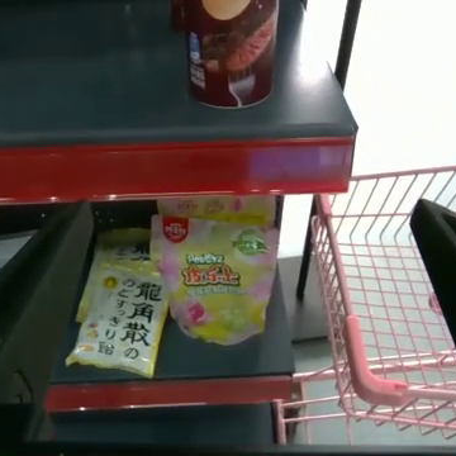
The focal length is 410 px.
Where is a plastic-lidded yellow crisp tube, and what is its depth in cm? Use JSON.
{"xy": [214, 255], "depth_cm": 54.3}
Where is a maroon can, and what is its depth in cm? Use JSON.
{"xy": [232, 25], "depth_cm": 26.5}
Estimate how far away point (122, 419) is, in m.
0.930
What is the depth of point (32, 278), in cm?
9.2
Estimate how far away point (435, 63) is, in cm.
245.4
